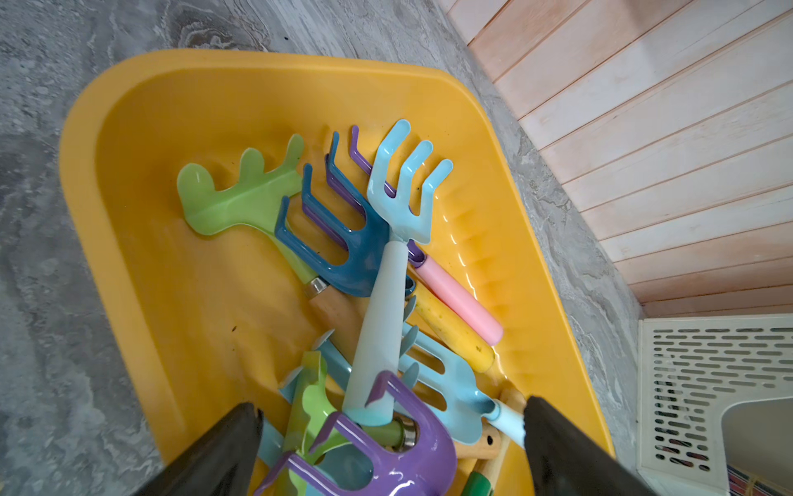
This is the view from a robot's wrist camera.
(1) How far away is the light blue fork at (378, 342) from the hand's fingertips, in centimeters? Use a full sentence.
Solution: The gap from the gripper tips to the light blue fork is around 5.2 centimetres.
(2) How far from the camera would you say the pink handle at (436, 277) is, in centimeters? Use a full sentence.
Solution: The depth at the pink handle is 22.2 centimetres.
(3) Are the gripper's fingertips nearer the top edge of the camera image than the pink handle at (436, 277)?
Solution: No.
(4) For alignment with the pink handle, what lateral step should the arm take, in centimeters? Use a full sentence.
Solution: The side-to-side move that centers the gripper on the pink handle is 3.7 centimetres right.
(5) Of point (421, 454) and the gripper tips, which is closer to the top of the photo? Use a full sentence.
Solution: The gripper tips are closer to the top edge than point (421, 454).
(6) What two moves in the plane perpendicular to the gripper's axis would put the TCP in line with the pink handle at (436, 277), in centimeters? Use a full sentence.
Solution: In the end effector's frame, pointing the fingers straight at the pink handle at (436, 277) calls for a shift of 3.7 centimetres right and 2.8 centimetres down.
